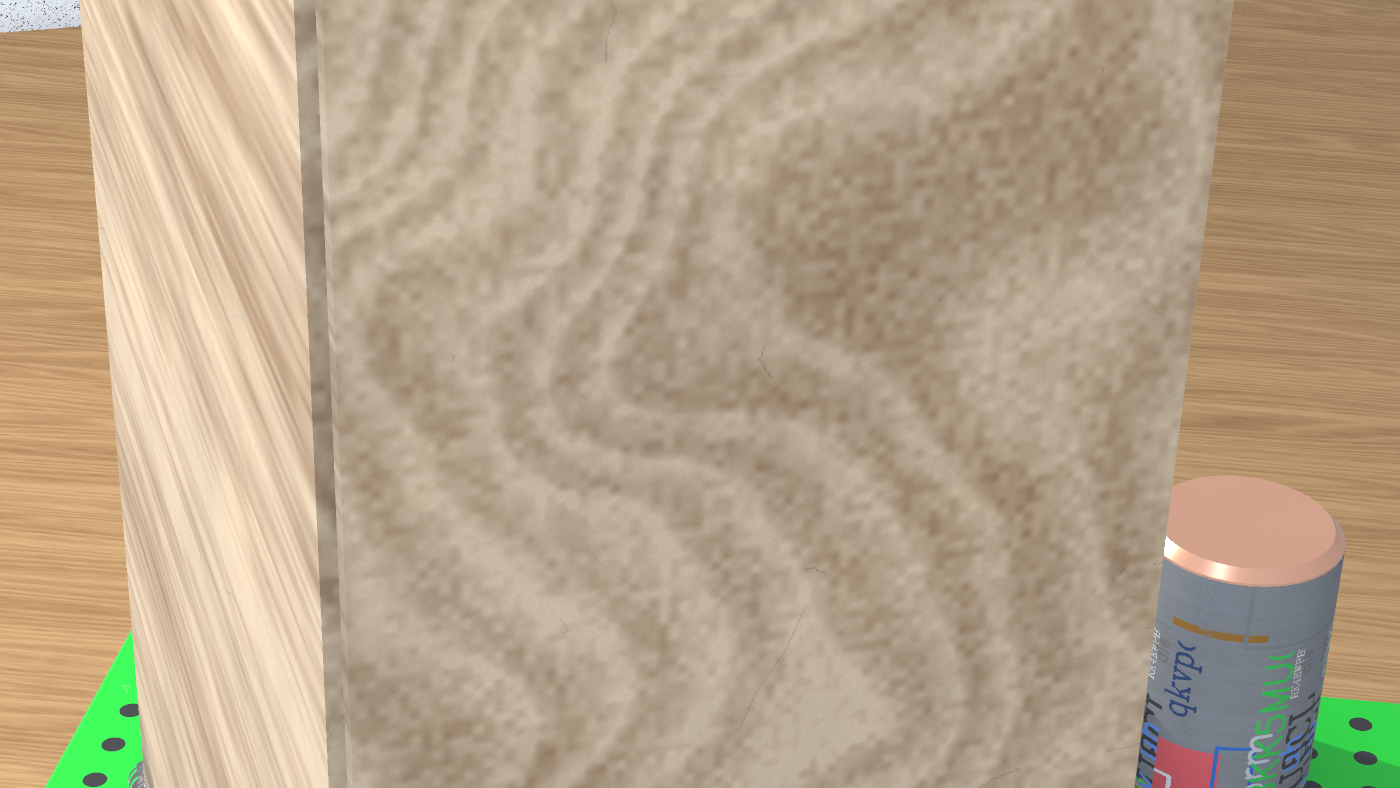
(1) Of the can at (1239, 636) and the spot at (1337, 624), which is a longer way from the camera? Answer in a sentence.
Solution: Of the can at (1239, 636) and the spot at (1337, 624), the more distant from the viewpoint is the spot at (1337, 624).
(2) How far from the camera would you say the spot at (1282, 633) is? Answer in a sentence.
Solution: The camera is separated from the spot at (1282, 633) by 1004 millimeters.
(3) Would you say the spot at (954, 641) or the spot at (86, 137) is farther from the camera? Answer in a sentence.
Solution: Between the spot at (86, 137) and the spot at (954, 641), the one that lies farther from the camera is the spot at (86, 137).
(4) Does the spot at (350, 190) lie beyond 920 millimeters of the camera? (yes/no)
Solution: no
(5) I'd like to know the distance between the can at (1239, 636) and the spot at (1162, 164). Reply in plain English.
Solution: Straight-line distance, the can at (1239, 636) to the spot at (1162, 164): 520 millimeters.
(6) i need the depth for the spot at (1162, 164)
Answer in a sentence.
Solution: The camera sees the spot at (1162, 164) at a depth of 512 millimeters.
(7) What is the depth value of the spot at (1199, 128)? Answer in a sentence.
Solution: Measured from the camera, the spot at (1199, 128) is 510 millimeters away.
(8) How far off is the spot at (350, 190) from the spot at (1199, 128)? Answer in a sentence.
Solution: The distance from the spot at (1199, 128) to the spot at (350, 190) is 158 millimeters.
